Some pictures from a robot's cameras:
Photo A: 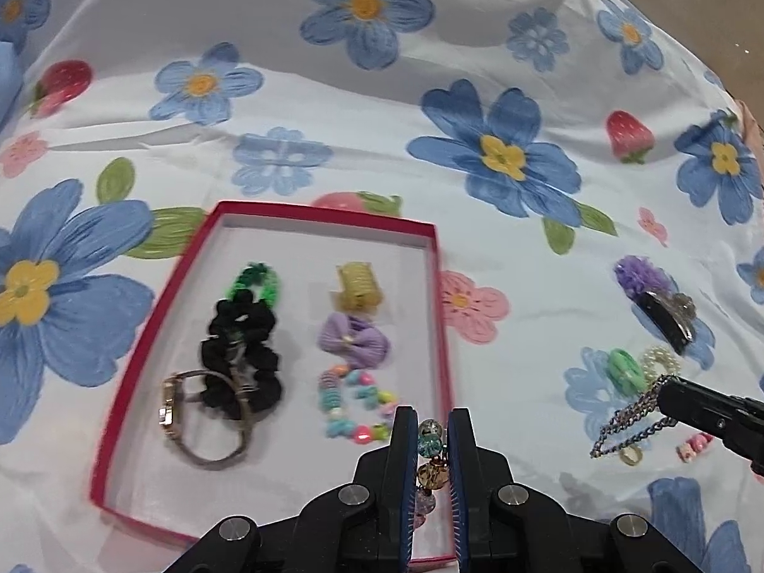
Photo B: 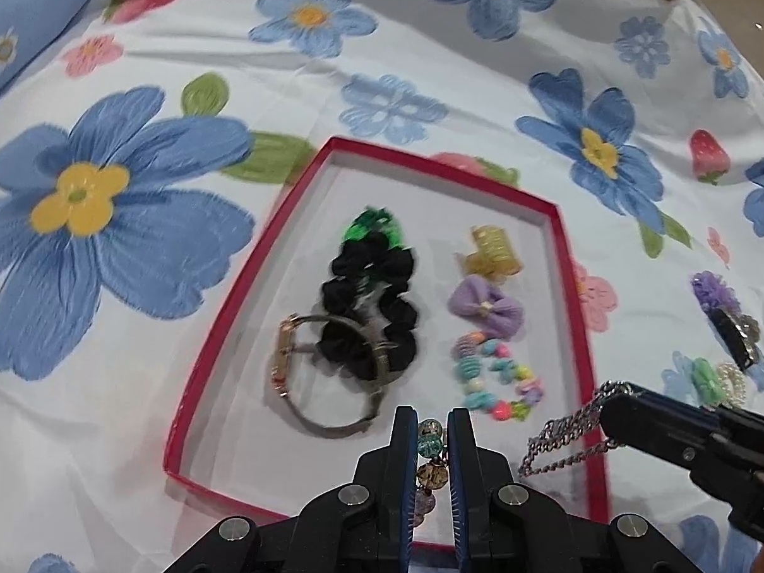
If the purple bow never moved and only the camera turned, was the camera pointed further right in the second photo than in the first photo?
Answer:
no
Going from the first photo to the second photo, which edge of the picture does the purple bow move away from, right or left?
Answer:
left
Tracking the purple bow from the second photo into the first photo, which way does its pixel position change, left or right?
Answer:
left
